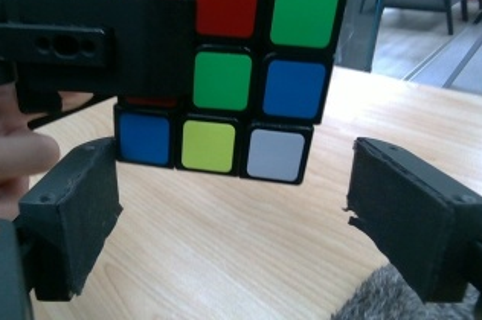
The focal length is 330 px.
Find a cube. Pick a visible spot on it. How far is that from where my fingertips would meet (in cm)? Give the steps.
Where the fingertips would meet: at (232, 156), depth ~ 11.2 cm
Cube: at (228, 69), depth ~ 7.0 cm
Forward = object depth - fingertip depth = 7.0 - 11.2 = -4.2 cm
Right of the fingertips ~ -0.4 cm
Down from the fingertips ~ -2.1 cm
Total distance = sqrt(forward**2 + right**2 + down**2) = sqrt((-4.2)**2 + (-0.4)**2 + (-2.1)**2) = 4.7 cm
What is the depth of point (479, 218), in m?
0.08
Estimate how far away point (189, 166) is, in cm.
8.1
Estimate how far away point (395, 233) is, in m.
0.10
